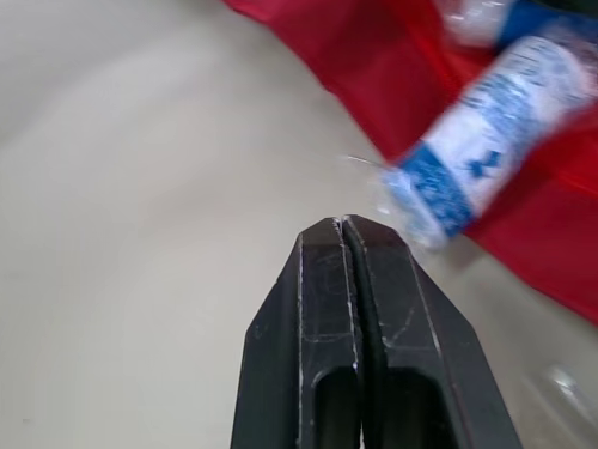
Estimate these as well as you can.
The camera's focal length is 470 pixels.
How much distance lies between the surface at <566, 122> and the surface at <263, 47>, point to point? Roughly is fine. Estimated: 12 centimetres.
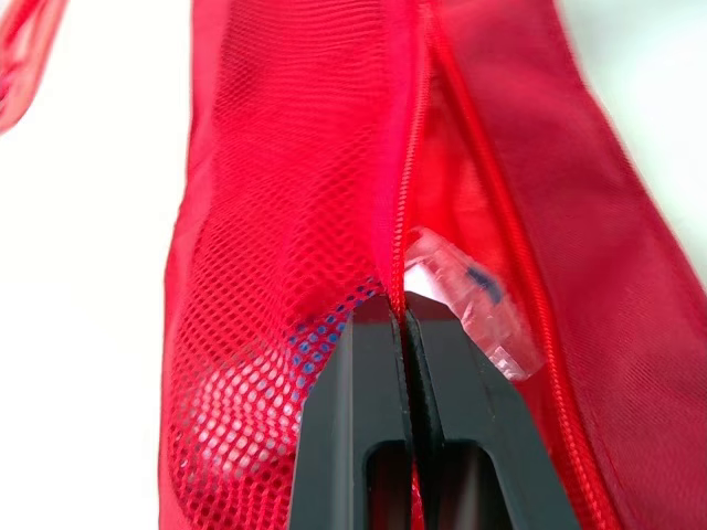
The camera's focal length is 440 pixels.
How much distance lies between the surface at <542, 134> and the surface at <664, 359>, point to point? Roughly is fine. Estimated: 7 centimetres.
